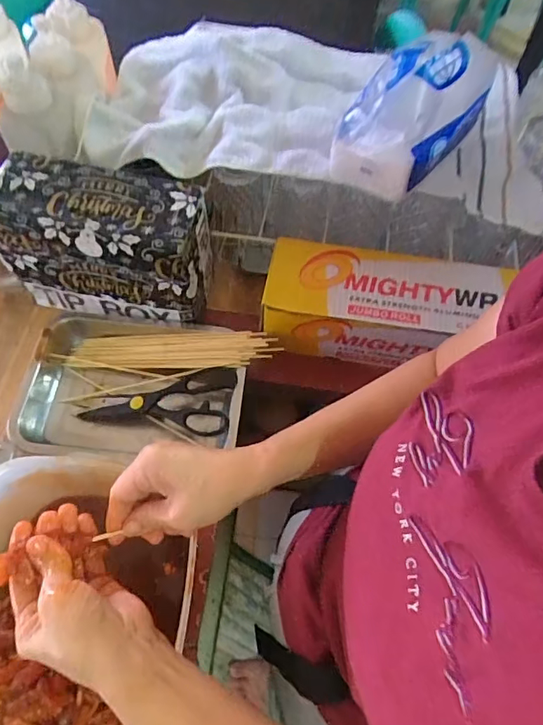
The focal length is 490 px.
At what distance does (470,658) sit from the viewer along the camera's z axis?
22.0cm

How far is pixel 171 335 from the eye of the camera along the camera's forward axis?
626 mm

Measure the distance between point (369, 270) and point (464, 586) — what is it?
0.425 meters

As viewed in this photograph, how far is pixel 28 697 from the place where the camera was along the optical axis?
42.1 cm

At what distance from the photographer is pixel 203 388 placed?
1.957ft

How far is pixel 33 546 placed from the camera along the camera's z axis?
360 millimetres

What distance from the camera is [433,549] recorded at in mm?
261

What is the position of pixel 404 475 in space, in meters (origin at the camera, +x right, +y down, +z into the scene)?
(0.080, 0.068, 0.293)

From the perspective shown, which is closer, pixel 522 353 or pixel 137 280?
pixel 522 353

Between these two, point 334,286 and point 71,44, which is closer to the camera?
point 334,286

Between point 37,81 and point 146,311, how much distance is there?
1.034 feet

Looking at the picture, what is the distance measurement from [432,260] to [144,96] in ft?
1.544

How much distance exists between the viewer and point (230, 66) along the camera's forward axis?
2.158ft

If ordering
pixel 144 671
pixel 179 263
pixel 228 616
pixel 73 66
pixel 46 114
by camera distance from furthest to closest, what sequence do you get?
pixel 228 616
pixel 73 66
pixel 46 114
pixel 179 263
pixel 144 671

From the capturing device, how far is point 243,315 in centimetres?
68.3

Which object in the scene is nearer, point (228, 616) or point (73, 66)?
point (73, 66)

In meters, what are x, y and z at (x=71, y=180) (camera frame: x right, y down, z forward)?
(-0.224, -0.205, 0.550)

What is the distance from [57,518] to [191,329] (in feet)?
1.005

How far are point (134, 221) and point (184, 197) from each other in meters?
0.062

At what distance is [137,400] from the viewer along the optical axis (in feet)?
1.918

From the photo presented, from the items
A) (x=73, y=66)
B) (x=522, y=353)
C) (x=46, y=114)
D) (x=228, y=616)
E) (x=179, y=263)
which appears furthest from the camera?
(x=228, y=616)

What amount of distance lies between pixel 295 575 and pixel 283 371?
0.273 metres

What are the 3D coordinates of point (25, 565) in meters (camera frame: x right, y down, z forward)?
(-0.179, 0.148, 0.355)
